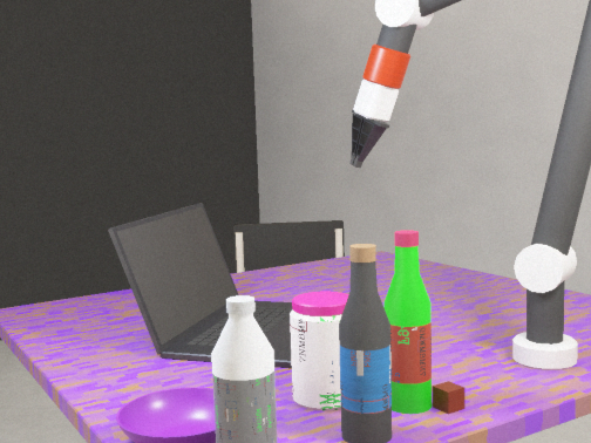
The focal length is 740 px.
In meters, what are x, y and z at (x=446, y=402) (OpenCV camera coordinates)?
(0.192, 0.231, 0.949)

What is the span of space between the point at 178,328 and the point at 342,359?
1.592ft

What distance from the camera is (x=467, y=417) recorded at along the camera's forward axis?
936 mm

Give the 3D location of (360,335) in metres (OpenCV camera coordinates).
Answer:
(0.074, 0.130, 0.844)

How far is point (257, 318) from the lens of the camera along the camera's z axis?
1386 millimetres

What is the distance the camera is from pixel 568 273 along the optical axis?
1.100m

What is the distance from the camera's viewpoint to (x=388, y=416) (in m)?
0.869

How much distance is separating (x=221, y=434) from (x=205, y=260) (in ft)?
2.286

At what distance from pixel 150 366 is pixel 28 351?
251mm

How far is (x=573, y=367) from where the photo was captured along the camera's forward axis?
3.635ft

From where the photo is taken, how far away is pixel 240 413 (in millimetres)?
765

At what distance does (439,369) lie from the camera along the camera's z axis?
3.656ft

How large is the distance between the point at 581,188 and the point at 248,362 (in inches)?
22.88

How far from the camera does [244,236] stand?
111.12 inches
